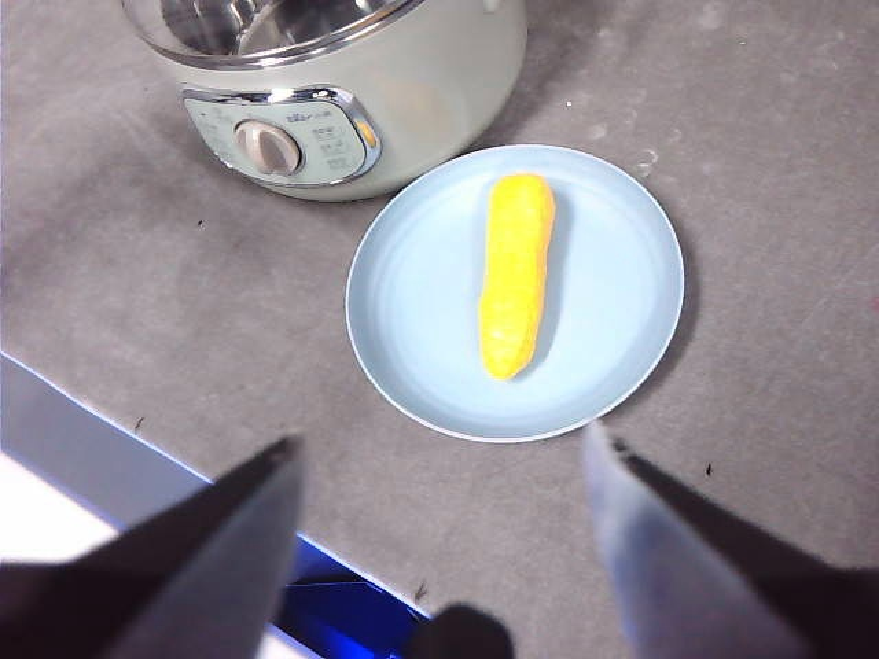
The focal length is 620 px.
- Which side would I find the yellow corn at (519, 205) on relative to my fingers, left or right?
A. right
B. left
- A
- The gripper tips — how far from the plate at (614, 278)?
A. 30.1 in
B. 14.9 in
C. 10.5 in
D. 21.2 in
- C
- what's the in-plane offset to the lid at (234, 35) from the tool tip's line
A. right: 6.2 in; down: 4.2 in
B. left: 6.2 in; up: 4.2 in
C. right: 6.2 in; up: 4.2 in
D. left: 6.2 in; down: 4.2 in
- B
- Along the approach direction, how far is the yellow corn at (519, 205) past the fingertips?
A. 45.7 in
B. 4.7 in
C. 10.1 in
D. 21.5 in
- C
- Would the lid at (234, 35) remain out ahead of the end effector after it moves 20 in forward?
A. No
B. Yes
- A
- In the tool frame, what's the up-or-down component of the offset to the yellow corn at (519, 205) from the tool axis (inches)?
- Up: 0.3 in
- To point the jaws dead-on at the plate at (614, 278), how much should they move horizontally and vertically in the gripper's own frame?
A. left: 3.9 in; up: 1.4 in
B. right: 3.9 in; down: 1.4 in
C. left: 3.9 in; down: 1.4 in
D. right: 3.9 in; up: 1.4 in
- B
